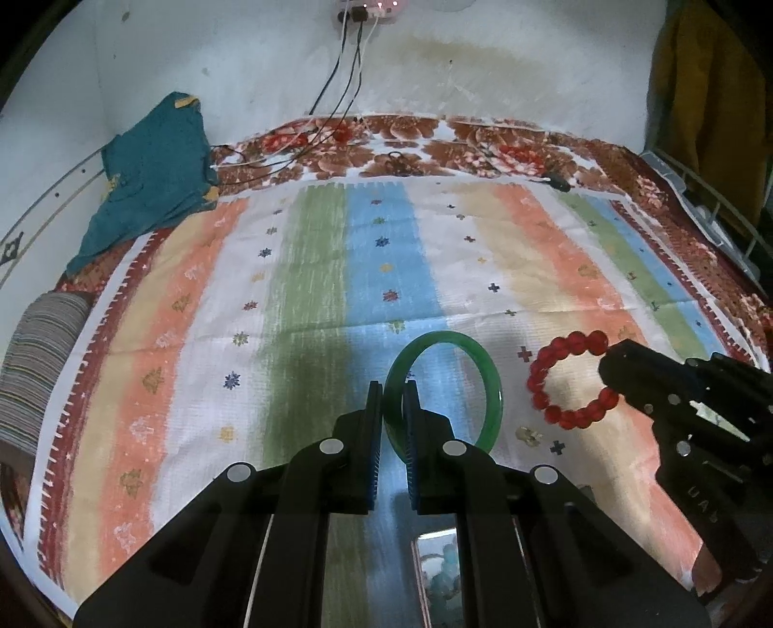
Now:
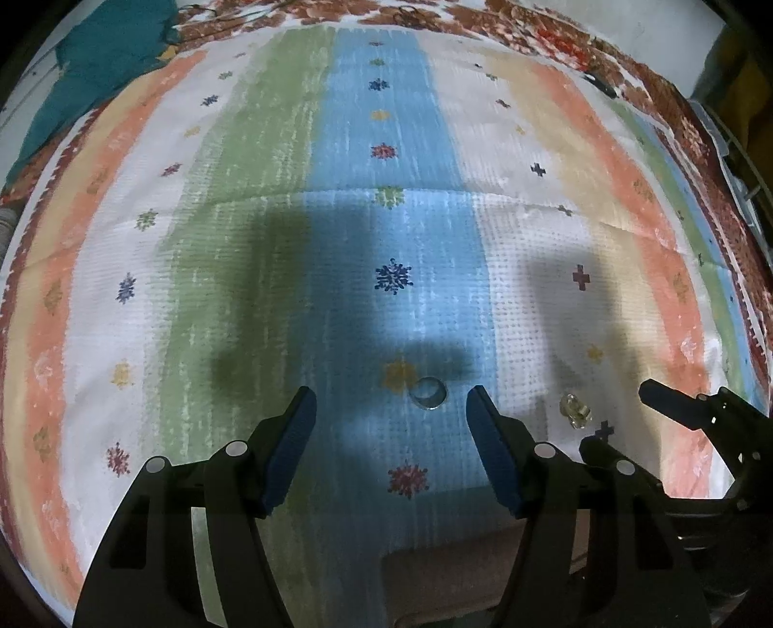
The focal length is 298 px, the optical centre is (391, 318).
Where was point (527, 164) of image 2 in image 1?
[486, 285]
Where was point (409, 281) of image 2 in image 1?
[412, 374]
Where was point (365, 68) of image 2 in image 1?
[371, 227]
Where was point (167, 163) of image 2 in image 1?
[245, 299]
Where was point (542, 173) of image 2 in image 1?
[497, 289]
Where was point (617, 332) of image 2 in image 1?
[560, 383]
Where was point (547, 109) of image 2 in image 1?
[505, 231]
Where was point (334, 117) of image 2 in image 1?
[356, 272]
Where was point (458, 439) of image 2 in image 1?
hidden
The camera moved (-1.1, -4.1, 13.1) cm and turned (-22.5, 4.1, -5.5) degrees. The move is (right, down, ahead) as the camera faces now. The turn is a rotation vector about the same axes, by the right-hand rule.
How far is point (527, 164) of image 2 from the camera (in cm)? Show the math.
In image 1: (486, 285)
Lens distortion: too large to triangulate
Depth by eye ≈ 22.5 cm
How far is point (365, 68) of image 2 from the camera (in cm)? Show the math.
In image 1: (371, 227)
Lens distortion: too large to triangulate
Depth by eye ≈ 25.1 cm
